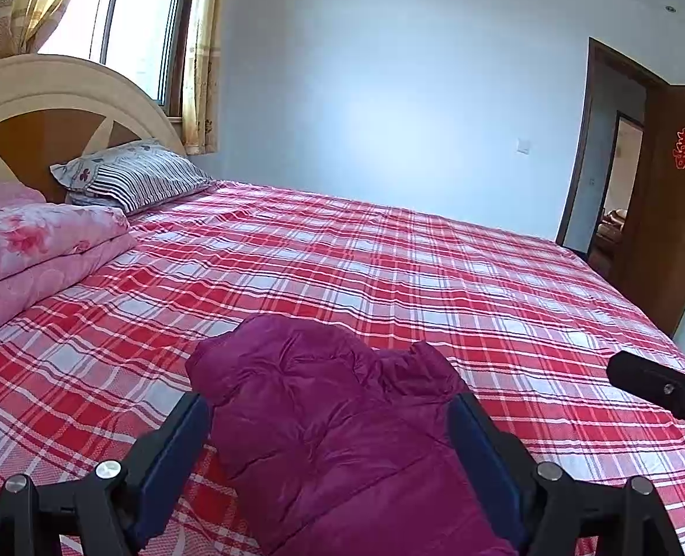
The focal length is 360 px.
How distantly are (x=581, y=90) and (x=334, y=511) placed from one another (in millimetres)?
2888

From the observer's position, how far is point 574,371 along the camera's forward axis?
0.524m

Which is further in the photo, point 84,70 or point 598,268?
point 598,268

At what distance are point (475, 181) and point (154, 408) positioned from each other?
2.394 meters

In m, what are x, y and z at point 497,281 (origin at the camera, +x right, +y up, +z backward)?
(0.392, -0.005, -0.853)

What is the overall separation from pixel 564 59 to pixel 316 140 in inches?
76.17

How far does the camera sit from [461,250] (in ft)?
3.468

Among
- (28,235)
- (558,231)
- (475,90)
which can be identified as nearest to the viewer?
(28,235)

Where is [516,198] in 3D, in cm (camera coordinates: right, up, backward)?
(123.2, 57.7, -229.7)

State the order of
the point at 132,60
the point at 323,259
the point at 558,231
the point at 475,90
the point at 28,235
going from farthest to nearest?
the point at 558,231, the point at 475,90, the point at 132,60, the point at 323,259, the point at 28,235

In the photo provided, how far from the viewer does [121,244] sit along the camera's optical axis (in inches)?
27.41

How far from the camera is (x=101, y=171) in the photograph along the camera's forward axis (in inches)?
35.68

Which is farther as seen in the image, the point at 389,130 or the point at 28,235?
the point at 389,130

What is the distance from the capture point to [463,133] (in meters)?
2.181

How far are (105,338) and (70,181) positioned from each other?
2.759ft

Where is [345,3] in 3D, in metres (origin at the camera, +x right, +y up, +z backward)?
(0.044, 1.868, -1.913)

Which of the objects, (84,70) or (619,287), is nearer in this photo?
(84,70)

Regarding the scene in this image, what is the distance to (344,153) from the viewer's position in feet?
7.573

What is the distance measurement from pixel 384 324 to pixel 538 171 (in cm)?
224.8

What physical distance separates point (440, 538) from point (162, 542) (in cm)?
20.9

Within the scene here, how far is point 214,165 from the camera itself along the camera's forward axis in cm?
236.0

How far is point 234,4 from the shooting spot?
1930mm

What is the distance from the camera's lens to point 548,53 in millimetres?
1865
